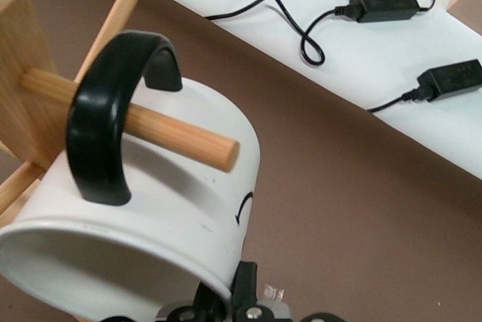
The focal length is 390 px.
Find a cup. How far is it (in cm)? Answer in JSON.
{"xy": [98, 260], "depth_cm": 18.2}
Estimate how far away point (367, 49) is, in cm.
59.6
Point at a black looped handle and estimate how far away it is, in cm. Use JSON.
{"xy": [134, 56], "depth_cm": 11.1}
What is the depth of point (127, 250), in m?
0.188
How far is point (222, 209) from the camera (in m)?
0.142
